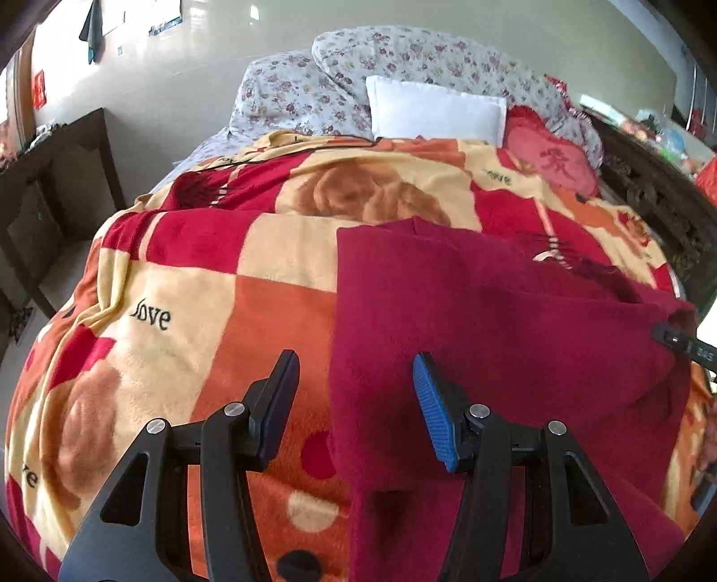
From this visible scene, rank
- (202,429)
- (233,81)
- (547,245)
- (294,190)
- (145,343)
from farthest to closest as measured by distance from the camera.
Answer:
(233,81), (547,245), (294,190), (145,343), (202,429)

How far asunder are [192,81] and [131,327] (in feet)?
4.022

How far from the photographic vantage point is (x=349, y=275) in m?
0.156

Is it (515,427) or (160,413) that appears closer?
(515,427)

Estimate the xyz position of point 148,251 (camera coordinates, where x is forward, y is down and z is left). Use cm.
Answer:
(22.5, -4.3, 21.2)

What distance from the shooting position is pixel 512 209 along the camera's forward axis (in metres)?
0.356

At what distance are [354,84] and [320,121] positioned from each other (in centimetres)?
15.6

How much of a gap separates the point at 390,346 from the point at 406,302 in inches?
1.03

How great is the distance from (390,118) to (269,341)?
25.42 inches

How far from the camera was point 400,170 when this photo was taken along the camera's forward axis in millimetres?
321

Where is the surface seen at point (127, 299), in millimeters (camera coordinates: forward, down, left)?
(209, 6, 229)

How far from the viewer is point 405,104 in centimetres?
58.1

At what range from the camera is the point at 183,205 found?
314 millimetres

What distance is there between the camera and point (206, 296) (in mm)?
204

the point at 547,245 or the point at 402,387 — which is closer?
the point at 402,387

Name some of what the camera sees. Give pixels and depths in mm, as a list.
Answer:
- blanket [179,323]: 190 mm

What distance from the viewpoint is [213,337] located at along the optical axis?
0.188 meters

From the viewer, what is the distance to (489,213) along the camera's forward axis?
345 mm
